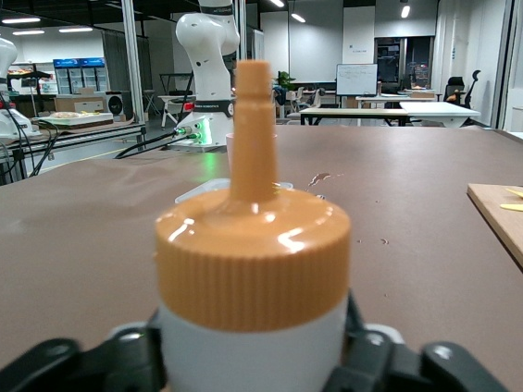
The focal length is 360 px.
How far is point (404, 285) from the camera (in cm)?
35.3
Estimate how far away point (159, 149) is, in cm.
110.5
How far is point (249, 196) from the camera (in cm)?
9.6
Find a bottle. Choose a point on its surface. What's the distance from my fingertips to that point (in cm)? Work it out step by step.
Where the fingertips would meet: at (264, 302), depth ≈ 16.4 cm
Bottle: at (252, 257), depth ≈ 8.2 cm
Ahead = object depth − fingertip depth = 8.2 − 16.4 = -8.2 cm
Right of the fingertips ≈ 0.3 cm
Down from the fingertips ≈ -4.0 cm
Distance = √(ahead² + right² + down²) = √((-8.2)² + 0.3² + (-4.0)²) = 9.1 cm
